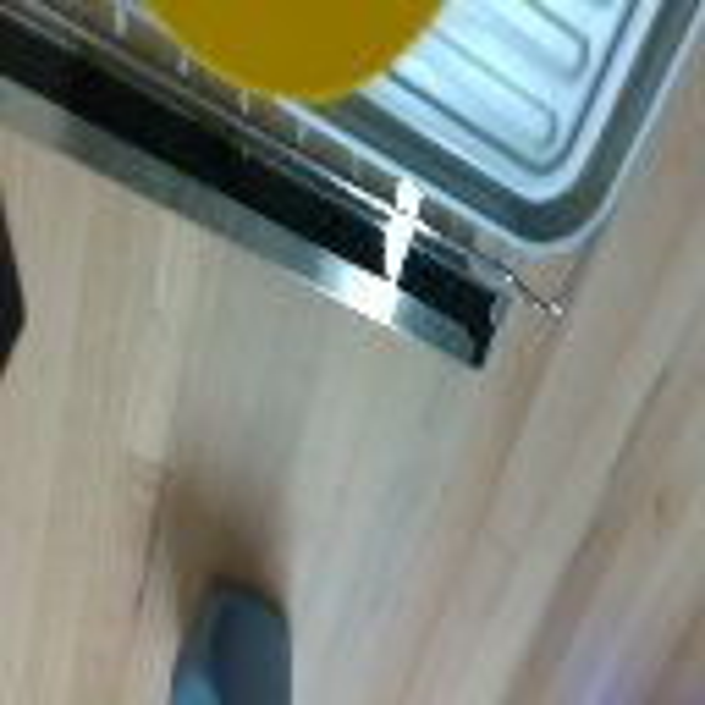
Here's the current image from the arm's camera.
What's the distance from my viewpoint to the ridged baking sheet at pixel [564, 112]?
A) 42.1 centimetres B) 25.2 centimetres C) 70.4 centimetres D) 15.1 centimetres
Answer:
B
Which sits further from the lens, the spot at [454, 145] or the spot at [217, 201]?
A) the spot at [217, 201] B) the spot at [454, 145]
Answer:
A
How far off is the spot at [459, 30] from whoever took this picture?
A) 23.9 centimetres B) 12.2 centimetres C) 46.8 centimetres D) 91.5 centimetres
Answer:
A
what is distance between the ridged baking sheet at pixel [564, 112] and the spot at [454, 145]
A) 6.8 centimetres B) 4.1 centimetres
Answer:
B
